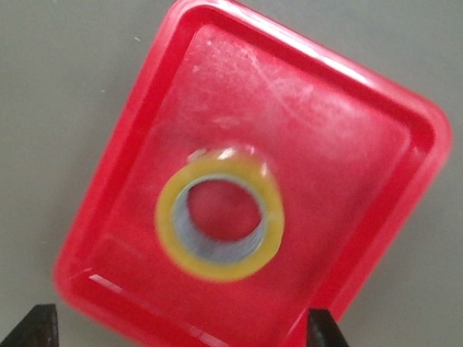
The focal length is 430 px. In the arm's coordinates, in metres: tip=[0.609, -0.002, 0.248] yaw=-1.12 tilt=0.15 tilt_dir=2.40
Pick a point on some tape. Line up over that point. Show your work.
Tape: pixel (207, 257)
Going straight down, the gripper lands at: (236, 181)
Offset right in the picture ≈ -0.024 m
Offset up in the picture ≈ -0.063 m
Picture right, in the arm's axes = (cos(yaw), sin(yaw)) = (cos(-1.12), sin(-1.12)) = (0.436, -0.900)
Picture up, in the arm's axes = (-sin(yaw), cos(yaw)) = (0.900, 0.436)
Move = offset right × picture right + offset up × picture up = -0.024 × (0.436, -0.900) + (-0.063) × (0.900, 0.436) = (-0.067, -0.006) m
Target = tip + move = (0.609, -0.002) + (-0.067, -0.006) = (0.542, -0.008) m
Length of the move = √((-0.067)² + (-0.006)²) = 0.067 m
Lined up already (within 0.02 m)? 0.067 ≥ 0.02, so no
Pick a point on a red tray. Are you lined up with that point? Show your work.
Red tray: pixel (354, 146)
Going straight down, the gripper lands at: (236, 181)
Offset right in the picture ≈ 0.108 m
Offset up in the picture ≈ 0.034 m
Picture right, in the arm's axes = (cos(yaw), sin(yaw)) = (cos(-1.12), sin(-1.12)) = (0.436, -0.900)
Picture up, in the arm's axes = (-sin(yaw), cos(yaw)) = (0.900, 0.436)
Move = offset right × picture right + offset up × picture up = 0.108 × (0.436, -0.900) + 0.034 × (0.900, 0.436) = (0.078, -0.082) m
Target = tip + move = (0.609, -0.002) + (0.078, -0.082) = (0.687, -0.084) m
Length of the move = √(0.078² + (-0.082)²) = 0.113 m
Lined up (within 0.02 m)? 0.113 ≥ 0.02, so no
